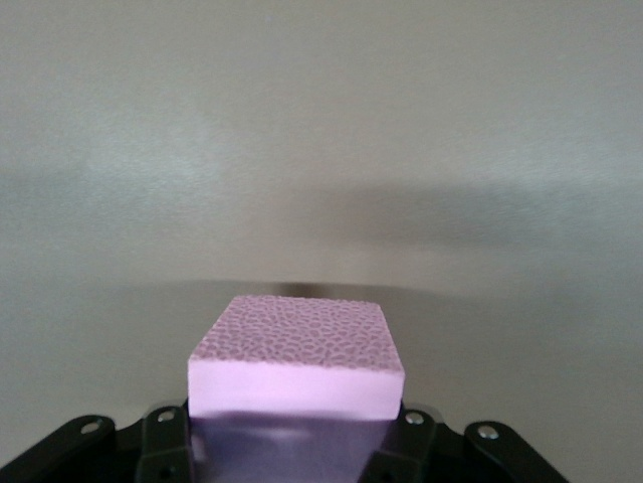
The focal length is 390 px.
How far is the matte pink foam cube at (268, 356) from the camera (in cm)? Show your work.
Physical size ≈ 6.0 cm
Edge pixels: (191, 356), (399, 358)
Apparent size = √((399 − 191)² + (358 − 356)²) = 208 px
Depth = focal length × physical size ÷ apparent size = 390 × 6.0 ÷ 208 = 11.2 cm
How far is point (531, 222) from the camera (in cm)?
20.0
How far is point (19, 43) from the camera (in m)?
0.186
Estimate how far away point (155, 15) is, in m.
0.185
